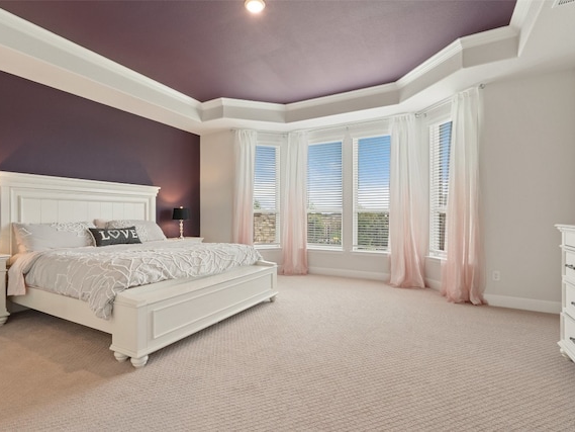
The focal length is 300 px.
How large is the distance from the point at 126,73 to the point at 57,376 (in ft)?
11.2

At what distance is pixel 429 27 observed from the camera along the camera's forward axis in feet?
9.94

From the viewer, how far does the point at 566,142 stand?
131 inches

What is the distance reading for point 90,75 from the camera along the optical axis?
337 cm

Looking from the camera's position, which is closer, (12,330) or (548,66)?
(12,330)

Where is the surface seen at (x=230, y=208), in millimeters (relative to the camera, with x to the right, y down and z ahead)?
(-1042, -128, 5512)

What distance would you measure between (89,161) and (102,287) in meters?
2.60

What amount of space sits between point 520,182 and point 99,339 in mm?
4623

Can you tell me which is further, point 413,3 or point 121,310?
point 413,3

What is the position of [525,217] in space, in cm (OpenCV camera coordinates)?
(269, 1, 353)

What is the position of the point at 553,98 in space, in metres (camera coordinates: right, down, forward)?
(2.85, -1.26, 3.38)

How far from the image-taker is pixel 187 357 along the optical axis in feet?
7.45

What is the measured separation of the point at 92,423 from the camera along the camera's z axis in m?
1.53

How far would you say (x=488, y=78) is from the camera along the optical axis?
3.55 m

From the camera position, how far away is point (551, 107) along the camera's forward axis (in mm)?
3388

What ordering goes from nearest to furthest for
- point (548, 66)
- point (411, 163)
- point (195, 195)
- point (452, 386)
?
point (452, 386) < point (548, 66) < point (411, 163) < point (195, 195)

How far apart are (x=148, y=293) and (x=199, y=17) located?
2.49 metres

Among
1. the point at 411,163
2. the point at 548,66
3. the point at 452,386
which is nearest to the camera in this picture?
the point at 452,386

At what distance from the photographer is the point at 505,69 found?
10.9 ft

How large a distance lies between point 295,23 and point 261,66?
91 cm

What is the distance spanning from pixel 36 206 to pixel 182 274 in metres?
2.17

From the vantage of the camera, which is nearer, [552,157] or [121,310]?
[121,310]

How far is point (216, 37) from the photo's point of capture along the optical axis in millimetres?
3104
